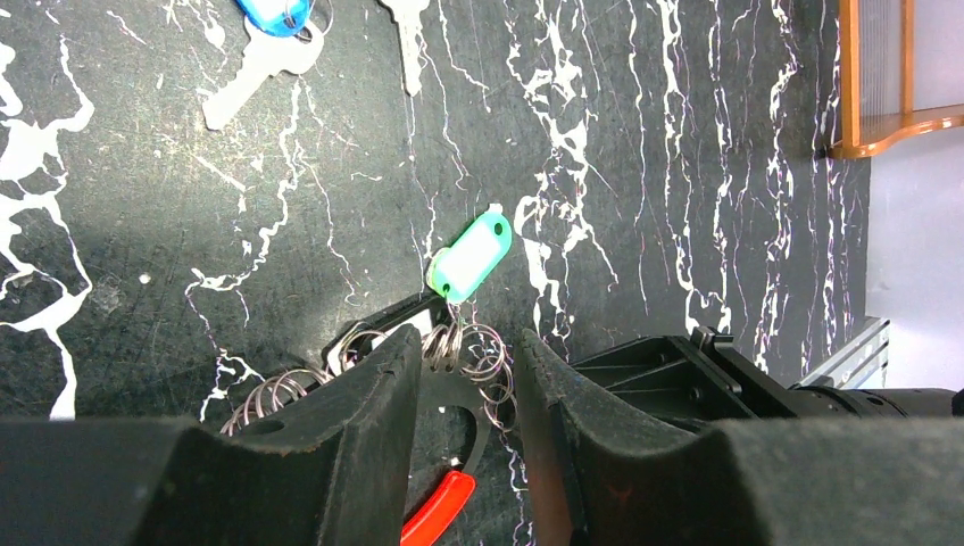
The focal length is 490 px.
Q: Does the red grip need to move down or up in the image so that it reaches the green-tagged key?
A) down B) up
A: B
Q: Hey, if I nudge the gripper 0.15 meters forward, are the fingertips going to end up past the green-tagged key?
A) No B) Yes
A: B
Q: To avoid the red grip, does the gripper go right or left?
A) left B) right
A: B
